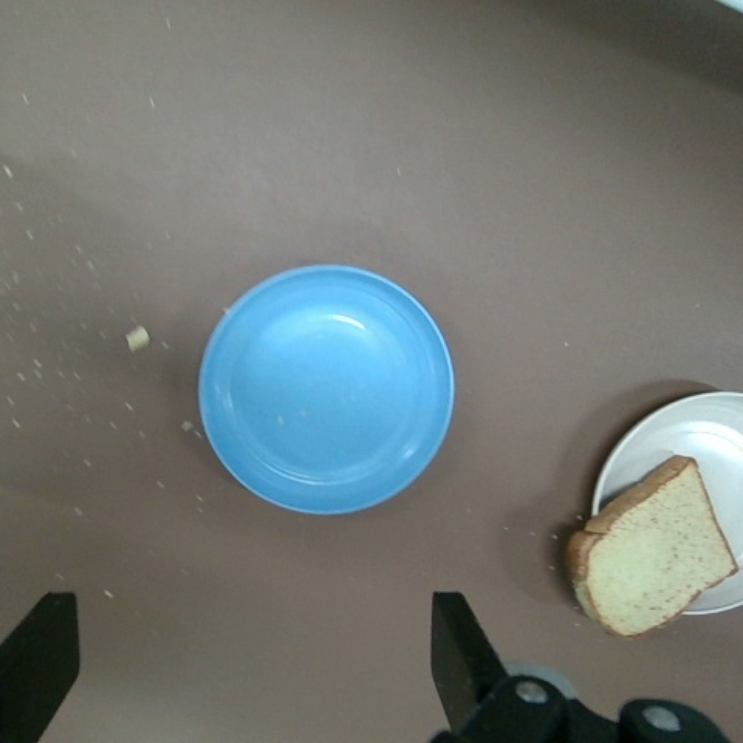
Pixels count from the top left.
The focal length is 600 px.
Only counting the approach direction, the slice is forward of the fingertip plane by 30.9cm.
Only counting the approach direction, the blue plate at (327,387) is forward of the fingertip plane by 32.2cm.
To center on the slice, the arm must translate right.
